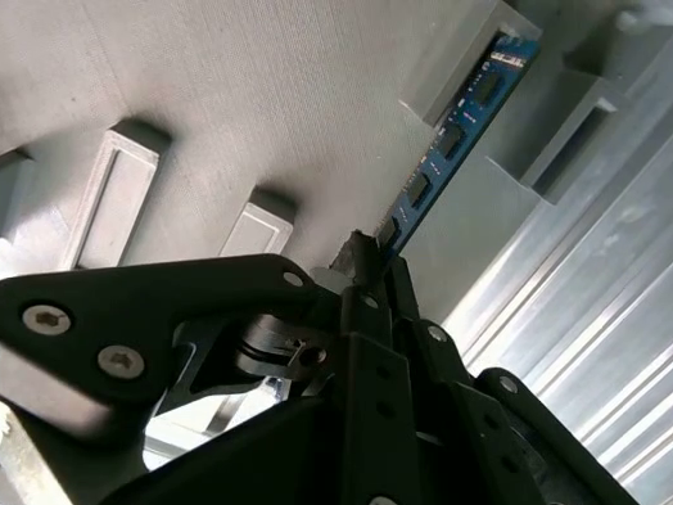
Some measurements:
Q: I'm curious how long the blue board is. [cm]
A: 6.6 cm
